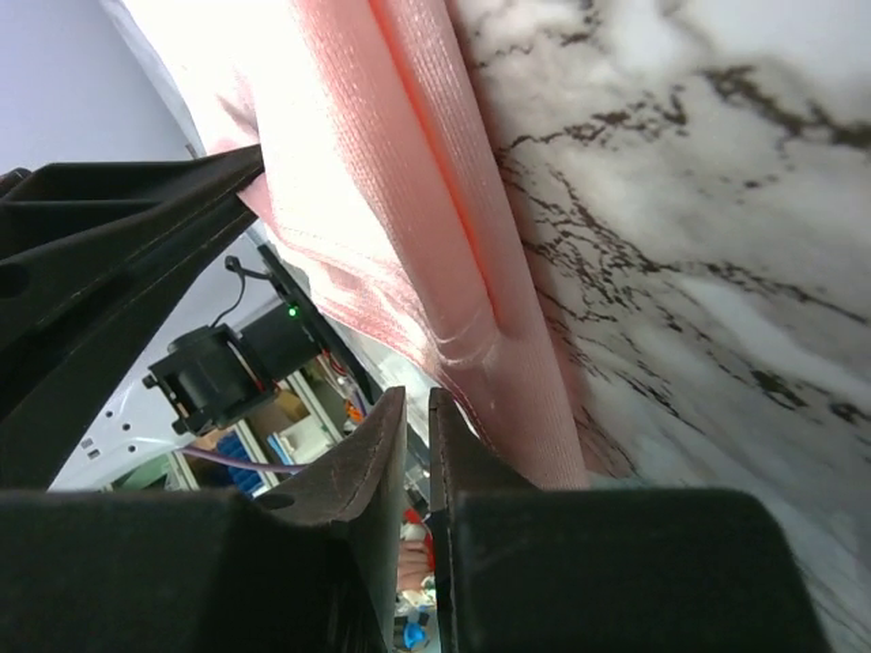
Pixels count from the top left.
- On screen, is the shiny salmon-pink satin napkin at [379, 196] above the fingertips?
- yes
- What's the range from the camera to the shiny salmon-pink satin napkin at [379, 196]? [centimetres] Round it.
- 7 centimetres
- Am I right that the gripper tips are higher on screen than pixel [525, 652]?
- yes
